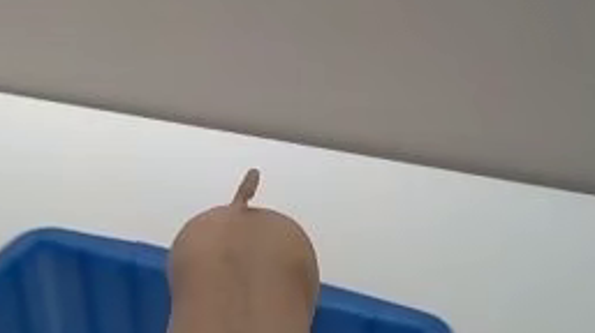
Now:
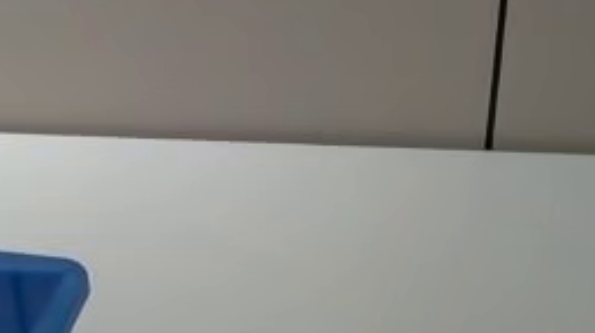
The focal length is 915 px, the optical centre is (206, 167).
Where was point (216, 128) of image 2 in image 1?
[557, 175]
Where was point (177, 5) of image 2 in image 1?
[536, 39]
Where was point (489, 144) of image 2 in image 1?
out of view
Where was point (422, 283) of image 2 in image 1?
out of view
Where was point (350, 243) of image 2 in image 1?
out of view
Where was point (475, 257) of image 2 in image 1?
out of view
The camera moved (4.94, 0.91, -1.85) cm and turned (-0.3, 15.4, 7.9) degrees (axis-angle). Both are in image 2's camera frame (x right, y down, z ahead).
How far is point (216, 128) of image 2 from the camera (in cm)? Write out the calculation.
Match in image 1: (557, 175)
Lens distortion: small
Without the rotation = (557, 175) rotated by (0.3, -15.4, -7.9) degrees = (294, 141)
Parallax in x = 294 - 216 = 78 px
Pixels from centre = 294 - 206 = 88 px
Depth = (focal length * move right - pixels from centre * move ahead) / parallax = (915 * 4.94 - 88 * (-1.85)) / 78 = (4520.1 - (-162.8)) / 78 = 4682.9 / 78 = 60.0 cm
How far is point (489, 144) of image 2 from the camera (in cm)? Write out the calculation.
Match in image 1: out of view, so can't triangulate
Estimated depth: about 56.4 cm
